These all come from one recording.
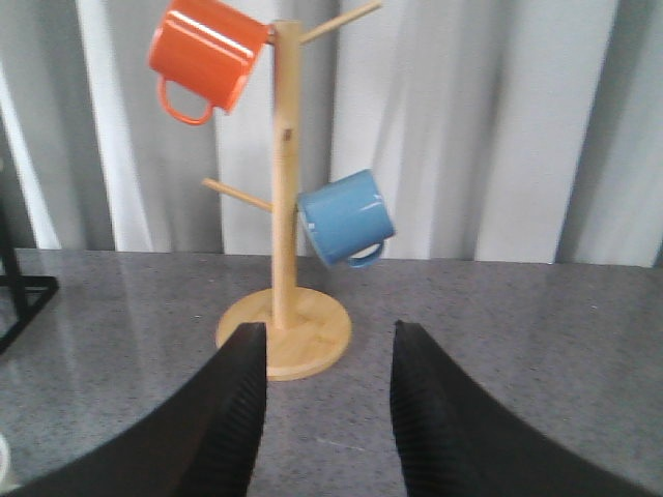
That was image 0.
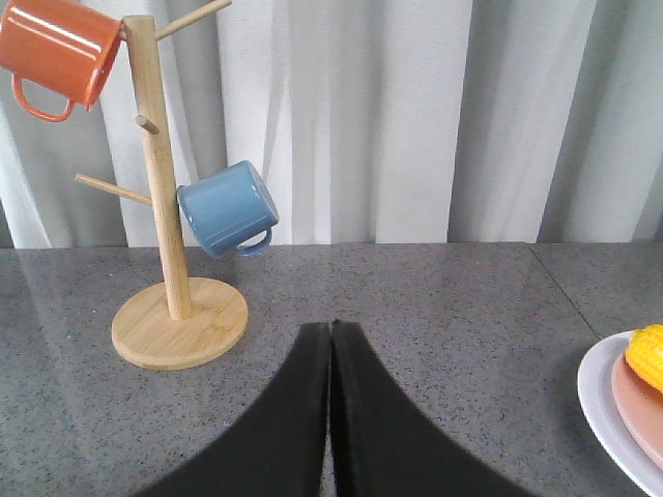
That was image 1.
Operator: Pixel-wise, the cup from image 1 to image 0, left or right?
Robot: right
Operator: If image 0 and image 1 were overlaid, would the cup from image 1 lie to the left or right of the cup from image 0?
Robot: left
